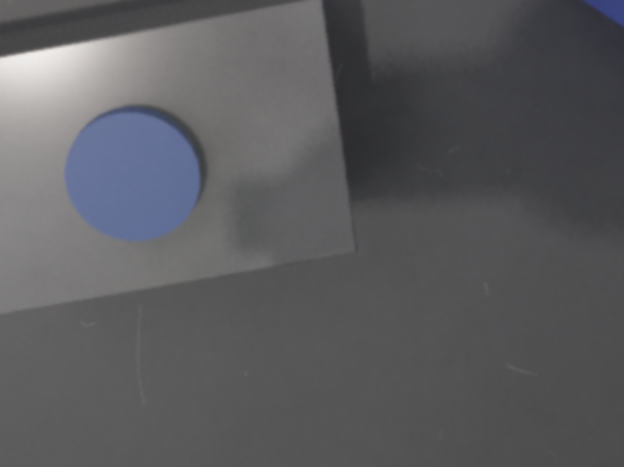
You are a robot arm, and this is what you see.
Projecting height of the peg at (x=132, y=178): 0.7 cm
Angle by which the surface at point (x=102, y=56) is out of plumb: 90 deg
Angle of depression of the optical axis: 68 deg
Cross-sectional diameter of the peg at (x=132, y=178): 3.8 cm
